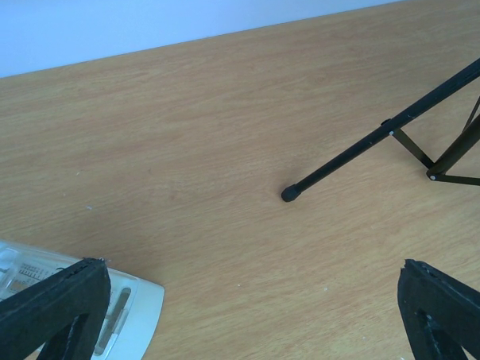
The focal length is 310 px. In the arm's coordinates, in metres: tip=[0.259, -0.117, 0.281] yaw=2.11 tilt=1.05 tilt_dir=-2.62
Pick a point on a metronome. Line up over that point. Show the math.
Metronome: pixel (120, 304)
Going straight down, the gripper lands at: (246, 346)
Gap right in the picture ≈ -0.117 m
Gap up in the picture ≈ 0.027 m
Picture right, in the arm's axes = (cos(yaw), sin(yaw)) = (cos(2.11), sin(2.11)) = (-0.513, 0.858)
Picture up, in the arm's axes = (-sin(yaw), cos(yaw)) = (-0.858, -0.513)
Move = gap right · picture right + gap up · picture up = -0.117 · (-0.513, 0.858) + 0.027 · (-0.858, -0.513) = (0.037, -0.114) m
New position = tip + move = (0.259, -0.117) + (0.037, -0.114) = (0.296, -0.231) m
Distance to move = √(0.037² + (-0.114)²) = 0.120 m
Lined up before the move (within 0.02 m)? 0.120 ≥ 0.02, so no
